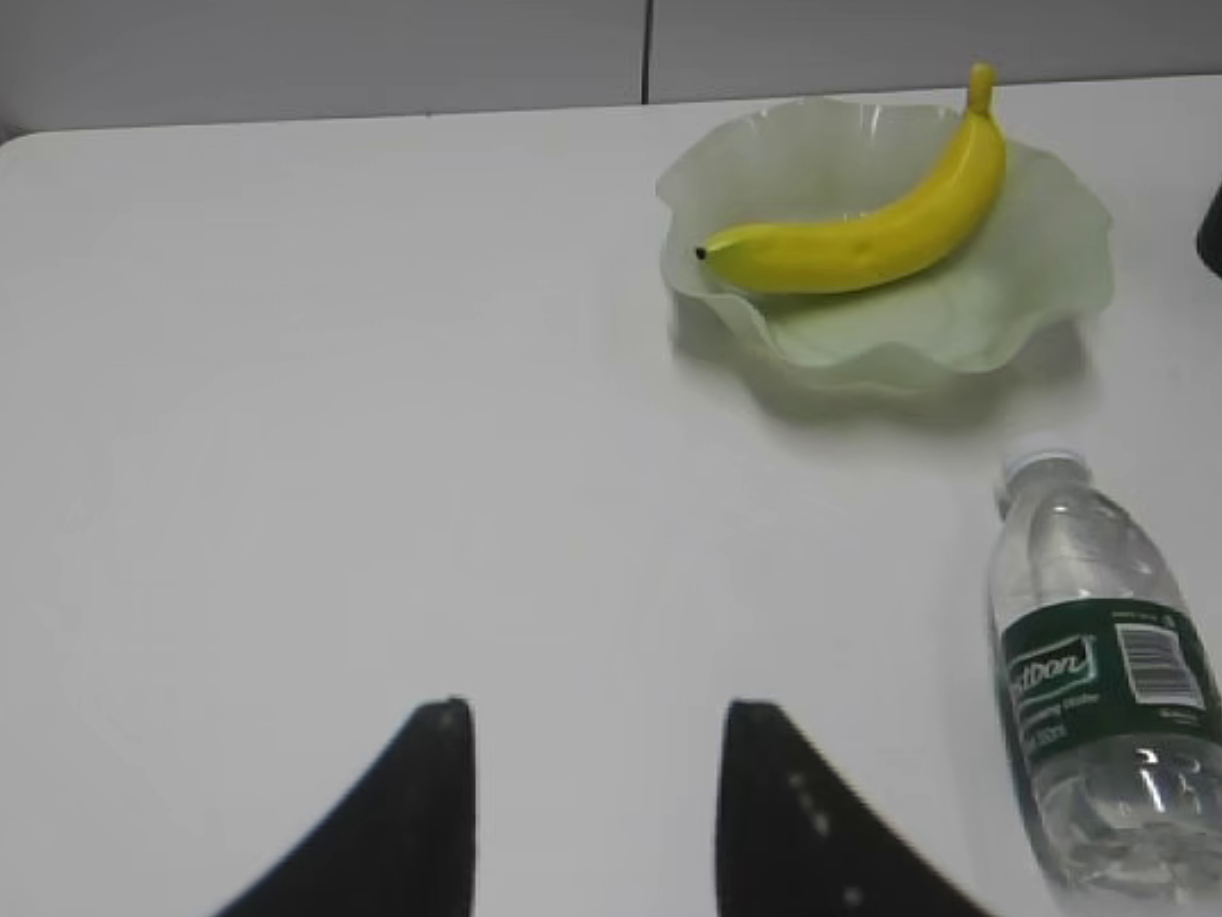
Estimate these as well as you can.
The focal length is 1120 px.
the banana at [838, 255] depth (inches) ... 21.3
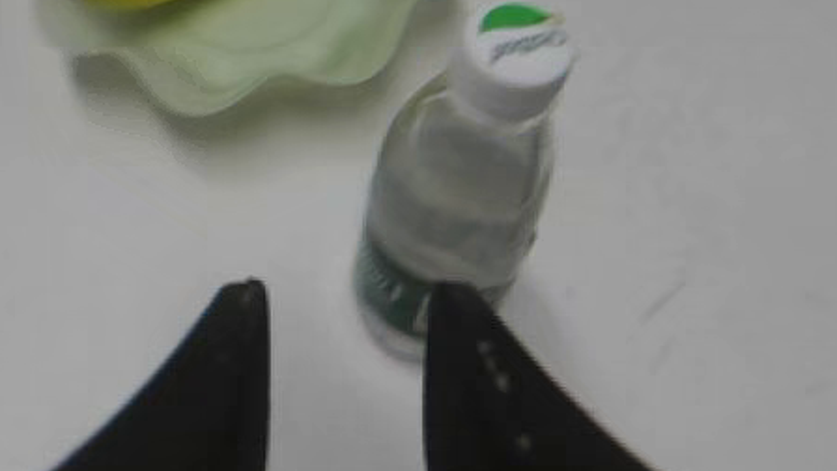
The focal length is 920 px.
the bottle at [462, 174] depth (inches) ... 10.8
